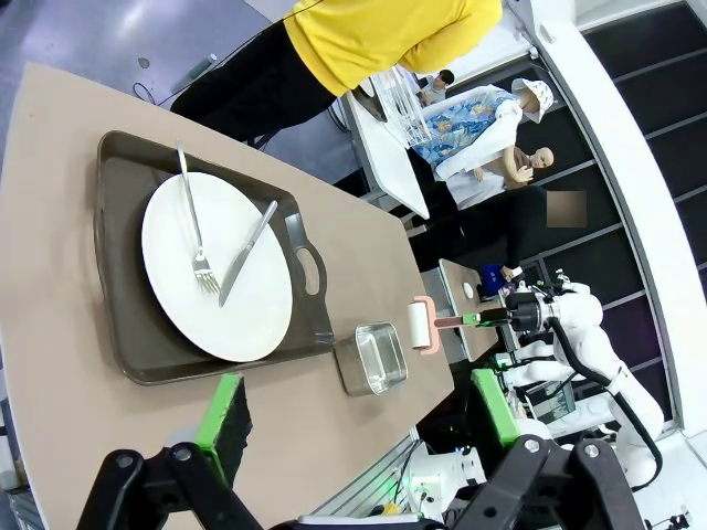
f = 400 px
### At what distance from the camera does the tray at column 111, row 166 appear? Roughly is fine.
roughly 0.4 m

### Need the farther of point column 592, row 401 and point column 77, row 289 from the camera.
point column 592, row 401

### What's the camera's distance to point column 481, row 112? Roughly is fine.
roughly 2.1 m

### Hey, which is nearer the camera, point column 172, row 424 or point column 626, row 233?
point column 172, row 424

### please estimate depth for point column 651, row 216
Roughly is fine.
roughly 3.4 m

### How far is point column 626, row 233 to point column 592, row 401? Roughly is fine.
roughly 1.9 m

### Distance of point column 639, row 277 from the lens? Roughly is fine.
roughly 3.7 m

